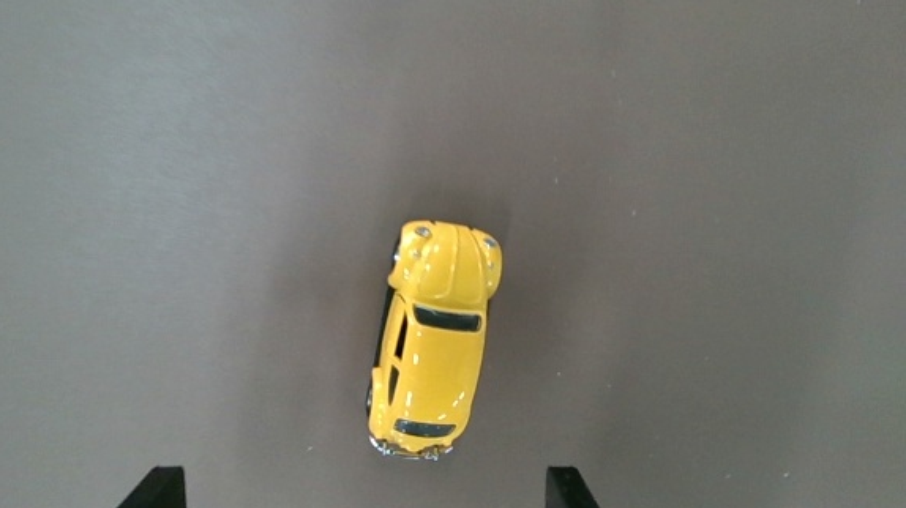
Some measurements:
1. Identify whether the end effector should move up or down in the wrist image to point at the yellow beetle car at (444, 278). Use a full sentence.
To point right at the yellow beetle car, the image-frame shift for the gripper is up.
2. How far does the hand have to reach forward to get level with the yellow beetle car? Use a full sentence.
The approach depth from the fingertips to the yellow beetle car is about 10.0 centimetres.
3. Horizontal alignment with the yellow beetle car requires moving which way, left or right? Use a full sentence.
For alignment with the yellow beetle car, the direction of travel is right.
